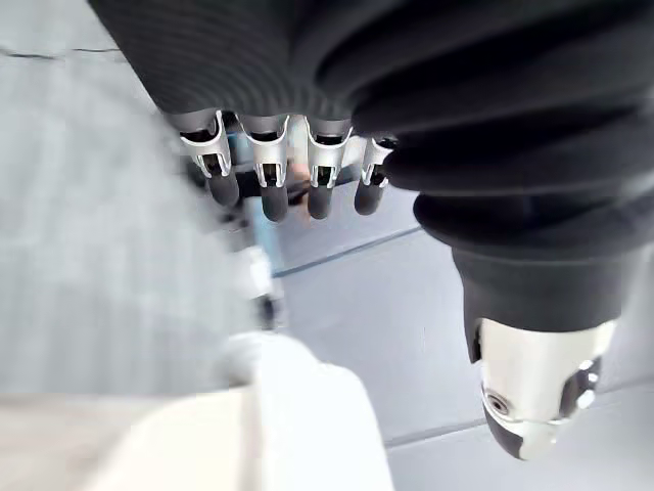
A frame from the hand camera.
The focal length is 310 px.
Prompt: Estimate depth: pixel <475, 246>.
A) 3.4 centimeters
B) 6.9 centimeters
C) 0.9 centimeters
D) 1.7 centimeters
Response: B

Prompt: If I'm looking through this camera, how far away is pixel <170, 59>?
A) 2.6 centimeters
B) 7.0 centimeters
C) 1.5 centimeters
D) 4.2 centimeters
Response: B

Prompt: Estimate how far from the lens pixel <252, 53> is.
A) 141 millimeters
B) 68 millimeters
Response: B

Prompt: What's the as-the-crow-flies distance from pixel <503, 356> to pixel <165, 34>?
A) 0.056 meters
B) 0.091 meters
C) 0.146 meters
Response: C

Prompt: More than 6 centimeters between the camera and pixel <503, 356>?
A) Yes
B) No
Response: A

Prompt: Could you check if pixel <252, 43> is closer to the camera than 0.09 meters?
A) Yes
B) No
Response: A

